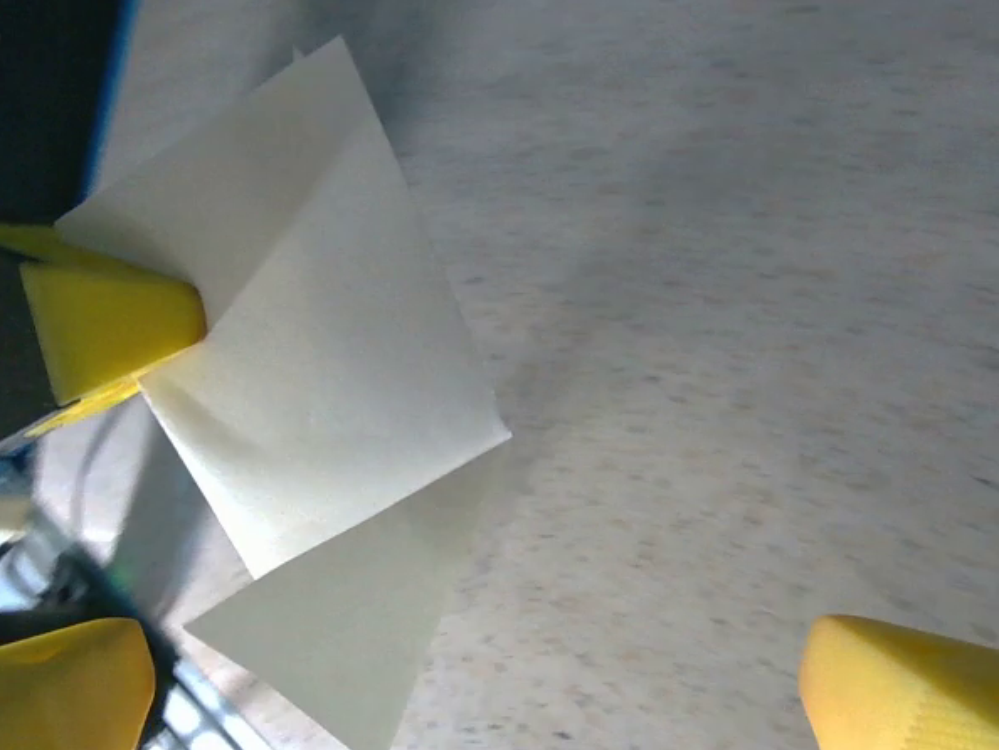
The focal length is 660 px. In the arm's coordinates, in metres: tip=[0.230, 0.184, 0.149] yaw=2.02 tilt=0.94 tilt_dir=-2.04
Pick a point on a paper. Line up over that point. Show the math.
Paper: pixel (332, 396)
Spot straight below the gripper: (770, 601)
Gap right in the image ≈ -0.063 m
Gap up in the image ≈ 0.053 m
Image right, in the arm's axes = (cos(yaw), sin(yaw)) = (cos(2.02), sin(2.02)) = (-0.434, 0.901)
Image up, in the arm's axes = (-sin(yaw), cos(yaw)) = (-0.901, -0.434)
Move = gap right * image right + gap up * image up = -0.063 * (-0.434, 0.901) + 0.053 * (-0.901, -0.434) = (-0.020, -0.080) m
Goal = tip + move = (0.230, 0.184) + (-0.020, -0.080) = (0.210, 0.104) m
Distance to move = sqrt((-0.020)^2 + (-0.080)^2) = 0.082 m
Already lined up (within 0.02 m)? 0.082 >= 0.02, so no
